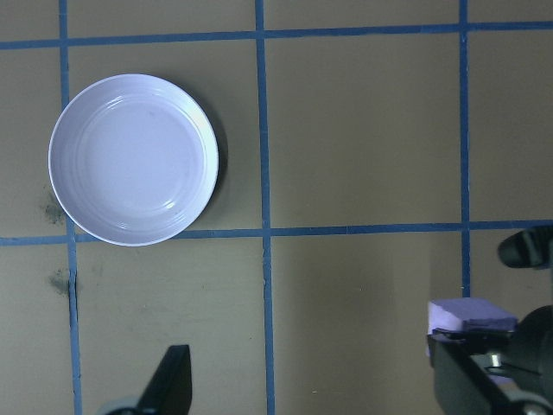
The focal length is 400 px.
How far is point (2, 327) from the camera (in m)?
0.494
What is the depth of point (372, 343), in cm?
48.5
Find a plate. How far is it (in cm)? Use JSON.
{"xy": [133, 156], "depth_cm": 48.4}
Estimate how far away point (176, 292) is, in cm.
48.9
